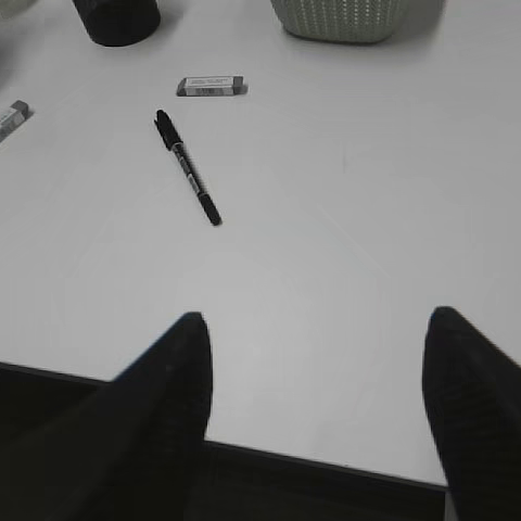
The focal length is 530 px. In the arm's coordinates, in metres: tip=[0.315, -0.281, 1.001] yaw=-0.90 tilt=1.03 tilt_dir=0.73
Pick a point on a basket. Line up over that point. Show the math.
Basket: pixel (333, 21)
Where the gripper would land: (351, 505)
Offset right in the image ~ 0.004 m
Offset up in the image ~ 0.405 m
Image right, in the arm's axes = (cos(yaw), sin(yaw)) = (cos(-0.90), sin(-0.90)) = (0.622, -0.783)
Image up, in the arm's axes = (-sin(yaw), cos(yaw)) = (0.783, 0.622)
Move = offset right * image right + offset up * image up = 0.004 * (0.622, -0.783) + 0.405 * (0.783, 0.622) = (0.320, 0.249) m
Target = tip + move = (0.315, -0.281) + (0.320, 0.249) = (0.635, -0.032) m
Length of the move = sqrt(0.320**2 + 0.249**2) = 0.405 m
Lined up to begin with (within 0.02 m)? 0.405 >= 0.02, so no
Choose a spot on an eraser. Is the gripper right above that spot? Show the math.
Eraser: pixel (207, 86)
Where the gripper would land: (351, 505)
Offset right in the image ~ -0.115 m
Offset up in the image ~ 0.349 m
Image right, in the arm's axes = (cos(yaw), sin(yaw)) = (cos(-0.90), sin(-0.90)) = (0.622, -0.783)
Image up, in the arm's axes = (-sin(yaw), cos(yaw)) = (0.783, 0.622)
Move = offset right * image right + offset up * image up = -0.115 * (0.622, -0.783) + 0.349 * (0.783, 0.622) = (0.202, 0.307) m
Target = tip + move = (0.315, -0.281) + (0.202, 0.307) = (0.517, 0.026) m
Length of the move = sqrt(0.202**2 + 0.307**2) = 0.367 m
Lined up (within 0.02 m)? 0.367 >= 0.02, so no
